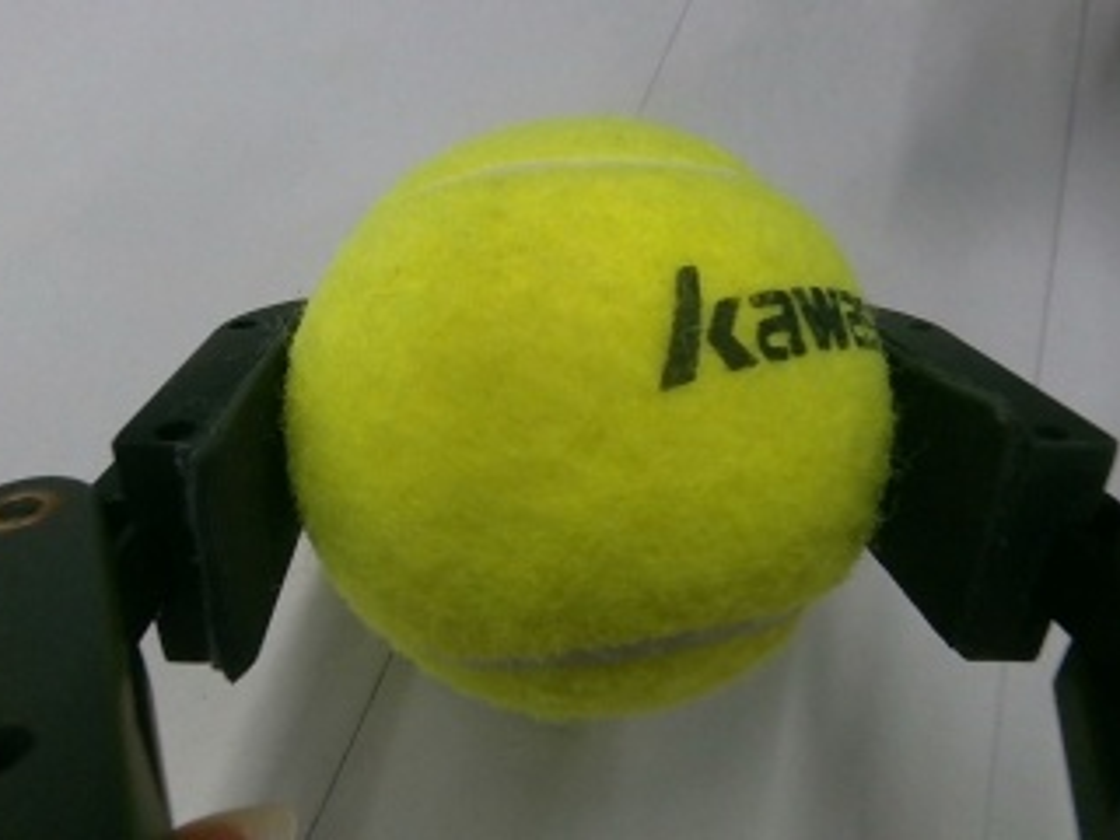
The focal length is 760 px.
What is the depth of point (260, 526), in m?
0.087
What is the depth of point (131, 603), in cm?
7.4
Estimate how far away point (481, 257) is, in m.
0.069
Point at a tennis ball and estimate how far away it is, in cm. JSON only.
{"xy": [589, 400], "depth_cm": 6.7}
